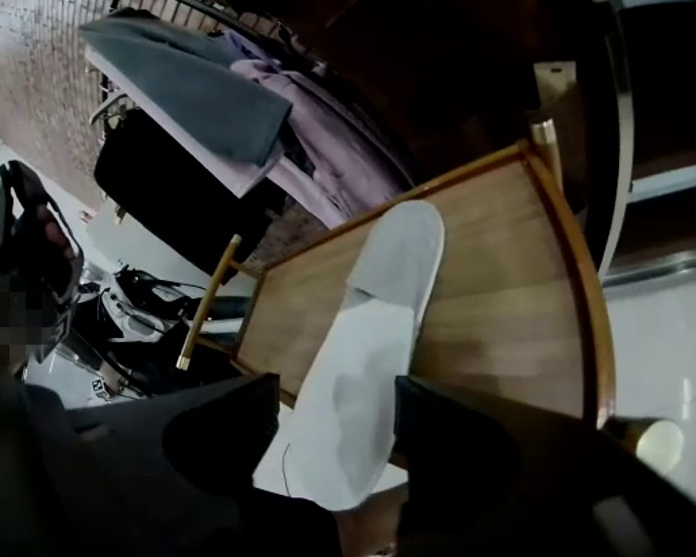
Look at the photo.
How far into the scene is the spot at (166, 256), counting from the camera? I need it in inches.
51.3 inches
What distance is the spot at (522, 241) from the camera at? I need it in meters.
0.138 meters
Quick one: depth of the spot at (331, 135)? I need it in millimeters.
314 millimeters
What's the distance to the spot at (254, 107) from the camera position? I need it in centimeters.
20.8 centimeters
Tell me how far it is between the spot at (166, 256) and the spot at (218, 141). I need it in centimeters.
165.1 centimeters
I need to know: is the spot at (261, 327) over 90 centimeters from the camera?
no
